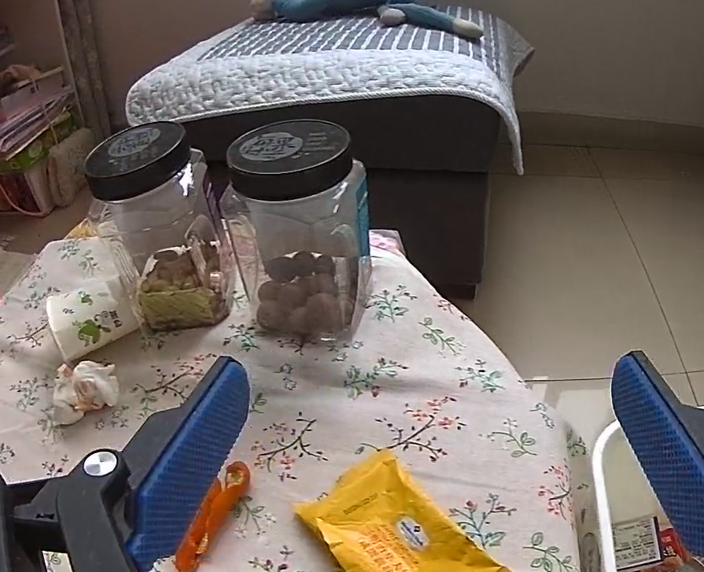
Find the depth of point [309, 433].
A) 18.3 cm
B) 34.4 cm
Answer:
B
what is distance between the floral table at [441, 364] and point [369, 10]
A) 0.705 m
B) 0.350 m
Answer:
A
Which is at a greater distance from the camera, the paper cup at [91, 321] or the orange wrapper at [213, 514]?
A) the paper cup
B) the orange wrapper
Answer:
A
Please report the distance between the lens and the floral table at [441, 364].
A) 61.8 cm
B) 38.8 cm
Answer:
B
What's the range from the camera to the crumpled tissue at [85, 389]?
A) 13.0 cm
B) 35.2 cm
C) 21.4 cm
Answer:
B
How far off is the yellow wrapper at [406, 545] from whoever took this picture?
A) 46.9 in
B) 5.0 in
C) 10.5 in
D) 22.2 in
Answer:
C
